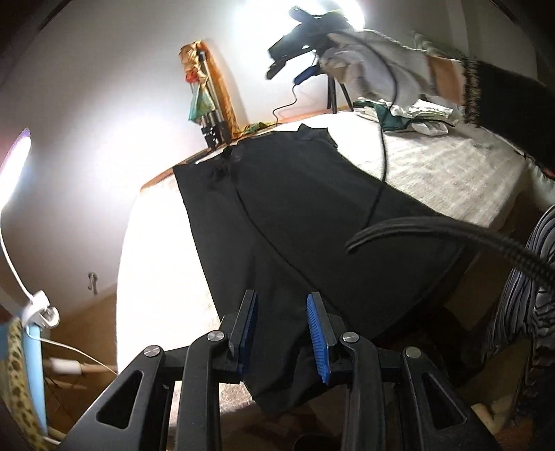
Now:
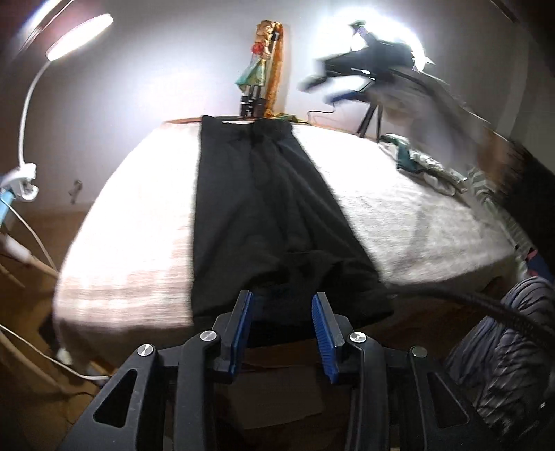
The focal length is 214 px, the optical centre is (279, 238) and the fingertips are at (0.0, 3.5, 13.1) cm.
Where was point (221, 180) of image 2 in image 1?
[219, 229]
